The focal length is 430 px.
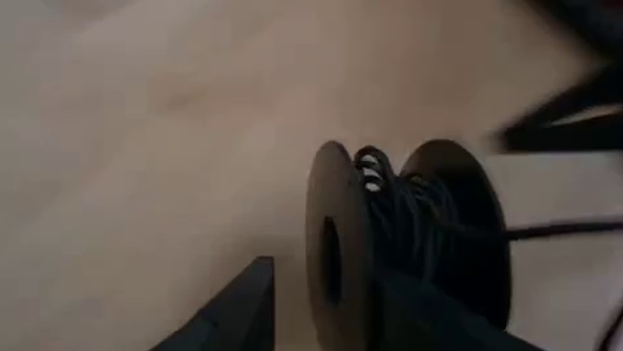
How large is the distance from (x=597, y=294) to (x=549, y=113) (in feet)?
0.44

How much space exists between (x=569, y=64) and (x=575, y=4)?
0.207 ft

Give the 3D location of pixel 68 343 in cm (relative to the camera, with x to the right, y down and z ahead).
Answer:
(-6.5, 4.5, 10.7)

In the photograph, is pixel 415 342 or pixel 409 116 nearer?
pixel 415 342

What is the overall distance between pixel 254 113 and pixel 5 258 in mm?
112

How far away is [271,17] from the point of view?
23.6cm

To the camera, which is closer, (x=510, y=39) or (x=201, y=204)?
(x=201, y=204)

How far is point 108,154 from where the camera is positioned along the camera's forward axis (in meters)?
0.14

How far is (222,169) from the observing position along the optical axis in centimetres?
16.5

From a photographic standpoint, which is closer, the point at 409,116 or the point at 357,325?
the point at 357,325

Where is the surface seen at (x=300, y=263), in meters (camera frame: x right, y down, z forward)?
(-0.004, 0.033, 0.162)

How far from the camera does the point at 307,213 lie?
0.16 metres

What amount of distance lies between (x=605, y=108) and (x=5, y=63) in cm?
23.9

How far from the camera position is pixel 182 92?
0.574 ft

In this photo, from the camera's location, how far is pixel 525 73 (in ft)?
1.29

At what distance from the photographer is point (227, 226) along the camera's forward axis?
153mm

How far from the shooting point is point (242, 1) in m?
0.23
